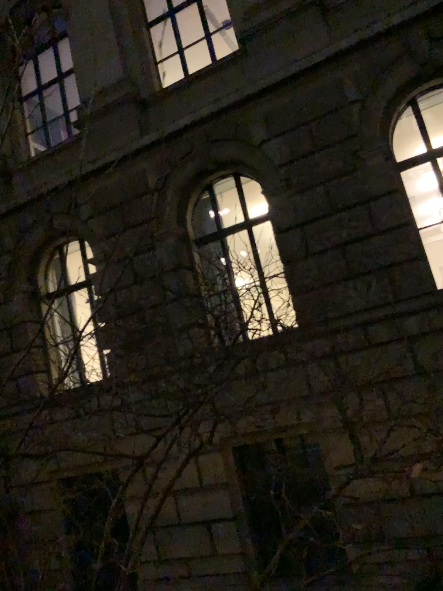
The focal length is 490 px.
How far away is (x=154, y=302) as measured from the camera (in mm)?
1251

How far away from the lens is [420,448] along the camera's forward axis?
3.97ft

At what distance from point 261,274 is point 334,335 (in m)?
0.22

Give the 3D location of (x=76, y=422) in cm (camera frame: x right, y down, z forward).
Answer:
(-36, 33, 124)

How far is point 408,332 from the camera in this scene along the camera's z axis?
1.43m

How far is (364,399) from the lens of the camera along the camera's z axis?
159 cm

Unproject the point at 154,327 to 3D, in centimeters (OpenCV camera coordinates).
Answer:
(-17, 10, 125)

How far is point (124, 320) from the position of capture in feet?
3.96

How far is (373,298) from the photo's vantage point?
154 centimetres

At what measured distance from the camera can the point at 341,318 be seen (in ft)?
4.31

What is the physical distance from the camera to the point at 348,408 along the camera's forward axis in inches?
62.6

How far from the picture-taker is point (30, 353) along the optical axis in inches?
43.7

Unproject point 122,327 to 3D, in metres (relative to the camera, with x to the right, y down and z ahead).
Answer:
(-0.24, 0.09, 1.20)

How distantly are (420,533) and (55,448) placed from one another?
1.45 m
